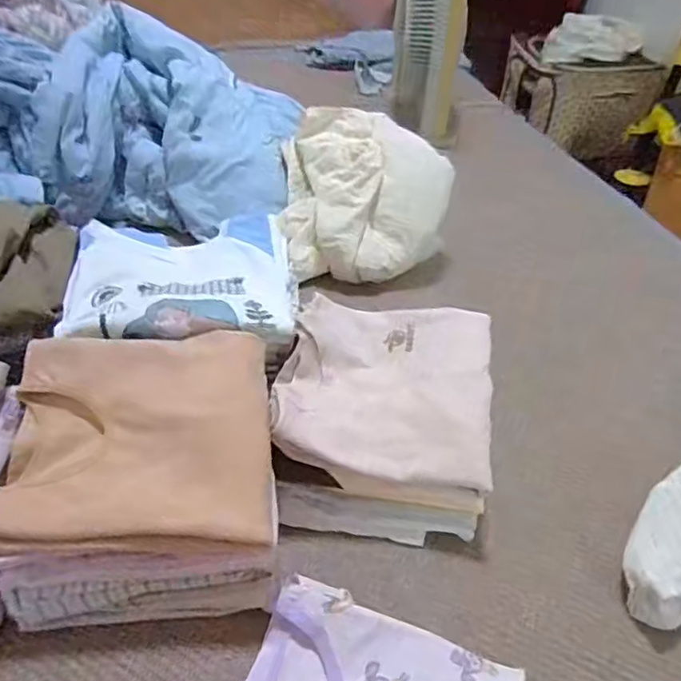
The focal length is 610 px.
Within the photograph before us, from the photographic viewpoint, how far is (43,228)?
0.843 meters

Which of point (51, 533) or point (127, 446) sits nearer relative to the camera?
point (51, 533)

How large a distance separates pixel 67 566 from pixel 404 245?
0.642 m

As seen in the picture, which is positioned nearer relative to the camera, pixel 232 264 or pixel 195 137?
pixel 232 264

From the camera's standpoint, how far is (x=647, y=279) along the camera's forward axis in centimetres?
104.3

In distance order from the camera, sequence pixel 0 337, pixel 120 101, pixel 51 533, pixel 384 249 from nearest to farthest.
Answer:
1. pixel 51 533
2. pixel 0 337
3. pixel 384 249
4. pixel 120 101

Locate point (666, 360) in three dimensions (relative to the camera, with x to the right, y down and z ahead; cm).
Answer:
(50.7, 3.2, 94.9)

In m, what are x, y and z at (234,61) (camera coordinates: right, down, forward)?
(-0.303, -0.790, 1.785)

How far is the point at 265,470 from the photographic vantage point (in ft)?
1.842

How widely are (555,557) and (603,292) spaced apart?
23.29 inches

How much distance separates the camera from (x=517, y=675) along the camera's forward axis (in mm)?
478

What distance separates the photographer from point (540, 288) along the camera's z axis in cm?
105.7

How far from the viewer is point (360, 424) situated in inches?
23.82

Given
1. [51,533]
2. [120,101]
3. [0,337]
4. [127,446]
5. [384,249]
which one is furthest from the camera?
[120,101]

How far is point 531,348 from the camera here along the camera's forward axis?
99.5cm

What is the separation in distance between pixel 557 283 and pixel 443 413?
540 millimetres

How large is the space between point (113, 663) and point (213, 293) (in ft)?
1.288

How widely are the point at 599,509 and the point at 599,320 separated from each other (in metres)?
0.439

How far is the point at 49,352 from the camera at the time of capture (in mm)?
583

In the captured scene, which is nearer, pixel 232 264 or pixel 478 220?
pixel 232 264

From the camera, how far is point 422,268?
0.981 m

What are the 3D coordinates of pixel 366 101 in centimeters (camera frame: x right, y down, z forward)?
(6.8, -62.6, 165.0)

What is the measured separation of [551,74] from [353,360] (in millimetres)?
2388
